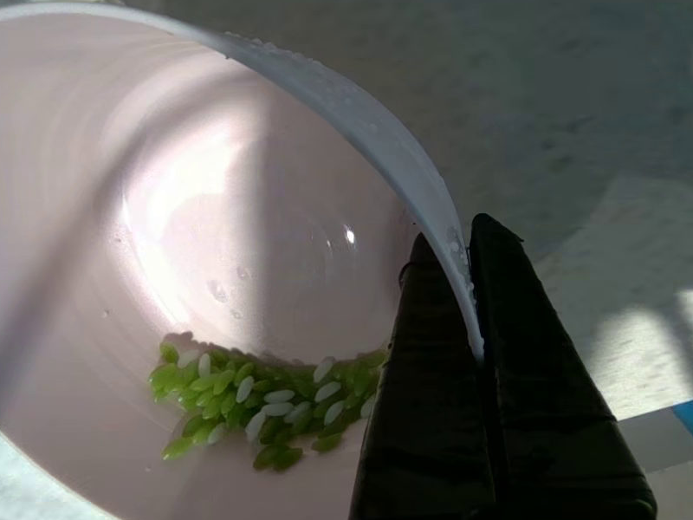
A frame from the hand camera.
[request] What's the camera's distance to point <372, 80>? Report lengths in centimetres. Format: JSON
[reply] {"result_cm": 14.3}
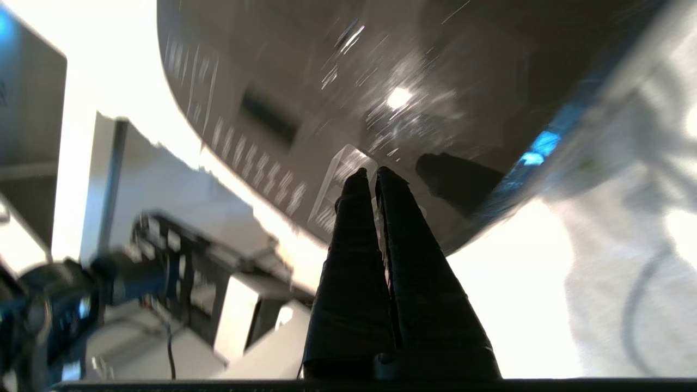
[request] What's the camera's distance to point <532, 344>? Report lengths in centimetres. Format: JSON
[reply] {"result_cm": 31.6}
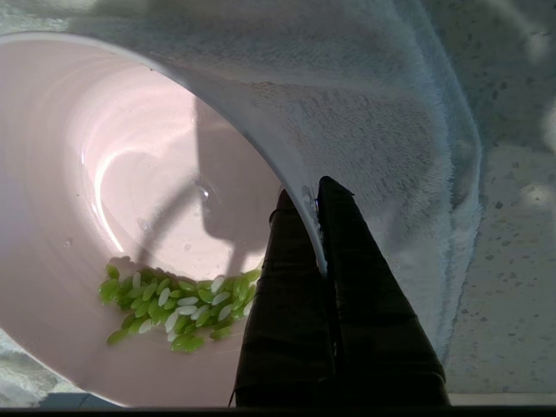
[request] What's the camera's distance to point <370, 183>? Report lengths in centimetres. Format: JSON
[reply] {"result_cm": 15.8}
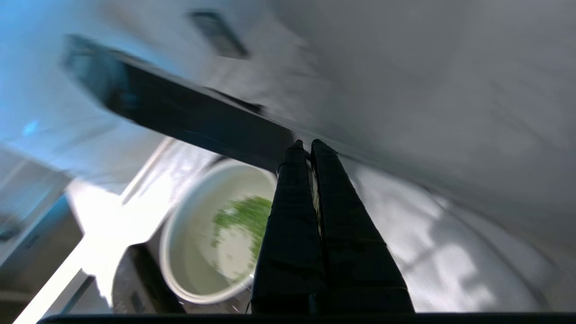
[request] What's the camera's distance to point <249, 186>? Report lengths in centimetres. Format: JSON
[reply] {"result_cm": 51.5}
